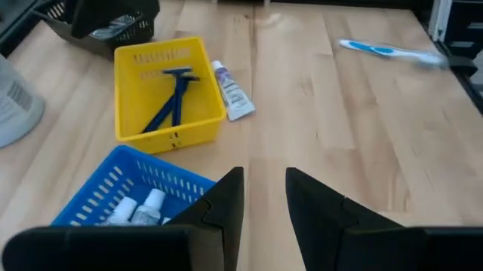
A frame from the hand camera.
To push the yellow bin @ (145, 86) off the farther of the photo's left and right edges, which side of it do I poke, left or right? left
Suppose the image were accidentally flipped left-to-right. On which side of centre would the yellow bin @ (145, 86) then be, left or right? right
